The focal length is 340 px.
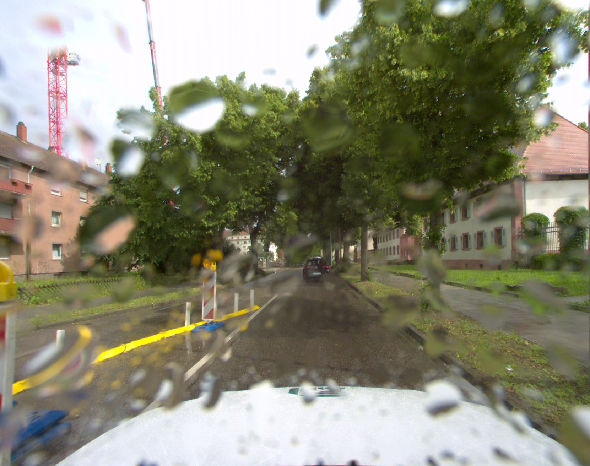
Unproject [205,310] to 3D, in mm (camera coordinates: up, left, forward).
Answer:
(-1717, 1968, 7660)

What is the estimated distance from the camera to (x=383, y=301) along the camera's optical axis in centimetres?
1084

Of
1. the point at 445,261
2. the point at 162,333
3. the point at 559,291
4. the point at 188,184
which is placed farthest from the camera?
the point at 445,261

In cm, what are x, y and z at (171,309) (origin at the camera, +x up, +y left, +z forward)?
(-164, 265, 750)

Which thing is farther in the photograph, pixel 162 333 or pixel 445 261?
pixel 445 261

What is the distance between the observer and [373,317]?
835cm

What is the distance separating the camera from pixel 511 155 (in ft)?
22.6

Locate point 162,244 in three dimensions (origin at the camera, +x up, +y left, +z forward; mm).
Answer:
(-1034, 11208, 30070)

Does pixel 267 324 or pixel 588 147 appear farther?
pixel 267 324

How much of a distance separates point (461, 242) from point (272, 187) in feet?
67.0

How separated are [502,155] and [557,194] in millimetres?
23823

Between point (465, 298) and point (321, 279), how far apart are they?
11.5 metres

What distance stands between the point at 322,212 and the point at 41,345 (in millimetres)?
40923

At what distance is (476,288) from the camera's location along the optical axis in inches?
486

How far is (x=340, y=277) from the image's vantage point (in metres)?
24.8

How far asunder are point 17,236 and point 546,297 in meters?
32.4

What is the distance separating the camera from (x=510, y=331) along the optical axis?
219 inches

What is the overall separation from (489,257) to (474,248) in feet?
9.24

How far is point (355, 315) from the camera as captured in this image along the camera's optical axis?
865 cm

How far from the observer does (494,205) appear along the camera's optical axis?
28252 millimetres

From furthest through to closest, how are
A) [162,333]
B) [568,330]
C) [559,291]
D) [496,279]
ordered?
[496,279] → [559,291] → [162,333] → [568,330]

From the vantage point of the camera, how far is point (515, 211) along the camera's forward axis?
25.3m

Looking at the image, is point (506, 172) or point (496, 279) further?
point (496, 279)
